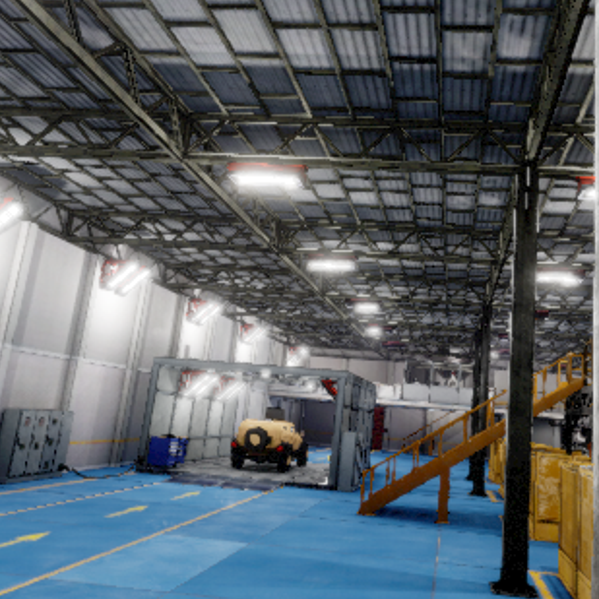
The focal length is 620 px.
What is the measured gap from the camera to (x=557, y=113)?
11873mm

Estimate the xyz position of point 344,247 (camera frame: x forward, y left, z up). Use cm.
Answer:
(2415, -188, 209)

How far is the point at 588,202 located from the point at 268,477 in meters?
16.0

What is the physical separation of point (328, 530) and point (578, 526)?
7.02 meters

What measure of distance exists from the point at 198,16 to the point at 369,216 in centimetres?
1033

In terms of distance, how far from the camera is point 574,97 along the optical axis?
11.2 m

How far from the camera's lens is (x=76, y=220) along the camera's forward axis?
944 inches

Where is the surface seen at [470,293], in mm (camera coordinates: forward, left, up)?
(29904, -8601, 335)

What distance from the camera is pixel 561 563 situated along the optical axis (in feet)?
39.4

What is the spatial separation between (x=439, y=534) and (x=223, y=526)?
5480 millimetres

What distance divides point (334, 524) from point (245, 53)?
38.9ft

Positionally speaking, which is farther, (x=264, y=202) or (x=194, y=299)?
(x=194, y=299)

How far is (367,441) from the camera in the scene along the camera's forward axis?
31.7 metres

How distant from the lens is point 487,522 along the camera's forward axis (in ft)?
60.7

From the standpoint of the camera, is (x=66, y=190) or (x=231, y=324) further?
(x=231, y=324)

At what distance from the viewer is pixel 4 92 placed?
14.6m

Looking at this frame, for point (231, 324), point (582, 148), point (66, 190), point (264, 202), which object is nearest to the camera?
point (582, 148)

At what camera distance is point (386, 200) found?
1833 centimetres

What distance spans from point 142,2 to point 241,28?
1.60m

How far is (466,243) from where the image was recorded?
21.6m

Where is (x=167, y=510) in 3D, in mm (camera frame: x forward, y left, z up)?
(17453, 3306, -5535)

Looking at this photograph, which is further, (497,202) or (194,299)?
(194,299)

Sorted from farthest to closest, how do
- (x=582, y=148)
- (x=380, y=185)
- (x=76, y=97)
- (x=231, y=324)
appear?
(x=231, y=324)
(x=380, y=185)
(x=76, y=97)
(x=582, y=148)
